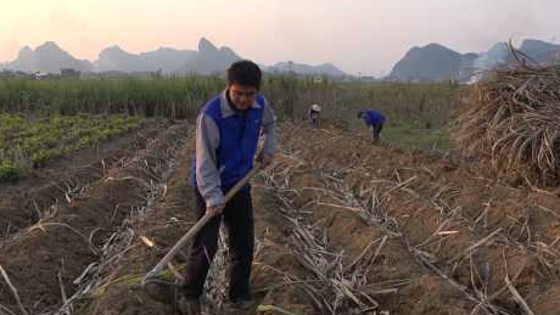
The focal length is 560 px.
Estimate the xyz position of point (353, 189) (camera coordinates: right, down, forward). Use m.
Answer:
(1.00, 0.43, 7.68)

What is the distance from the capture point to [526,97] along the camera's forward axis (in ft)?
23.7

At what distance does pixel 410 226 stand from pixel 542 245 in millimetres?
1288

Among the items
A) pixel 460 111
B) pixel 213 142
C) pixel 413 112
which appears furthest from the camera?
pixel 413 112

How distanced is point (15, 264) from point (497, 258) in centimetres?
391

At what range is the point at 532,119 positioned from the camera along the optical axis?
694 cm

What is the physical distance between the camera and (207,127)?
11.1 feet

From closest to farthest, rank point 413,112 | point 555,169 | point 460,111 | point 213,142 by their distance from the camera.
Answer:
point 213,142
point 555,169
point 460,111
point 413,112

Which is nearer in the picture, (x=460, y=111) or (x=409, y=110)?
(x=460, y=111)

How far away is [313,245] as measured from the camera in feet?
17.1

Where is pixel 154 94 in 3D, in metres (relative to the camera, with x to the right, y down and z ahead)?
(-4.39, -2.20, 19.24)

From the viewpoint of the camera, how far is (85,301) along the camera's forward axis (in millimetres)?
3947

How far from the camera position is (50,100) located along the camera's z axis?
18596 mm

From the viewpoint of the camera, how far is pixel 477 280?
4590 millimetres

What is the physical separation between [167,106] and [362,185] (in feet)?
42.5

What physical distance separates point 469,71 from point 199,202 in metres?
5.54

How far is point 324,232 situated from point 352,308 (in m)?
1.77

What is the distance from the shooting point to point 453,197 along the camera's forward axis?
6.74m

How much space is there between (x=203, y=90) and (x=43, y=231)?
14913 mm

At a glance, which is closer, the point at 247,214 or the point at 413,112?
the point at 247,214

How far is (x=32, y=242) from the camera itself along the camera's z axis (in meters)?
4.80

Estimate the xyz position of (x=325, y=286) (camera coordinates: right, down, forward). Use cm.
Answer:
(34, 96, 420)

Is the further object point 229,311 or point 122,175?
point 122,175
